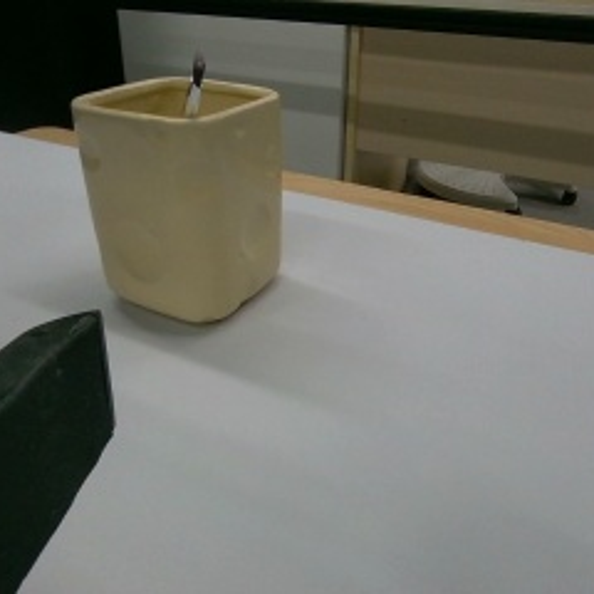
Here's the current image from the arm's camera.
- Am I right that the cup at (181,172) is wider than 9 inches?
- nope
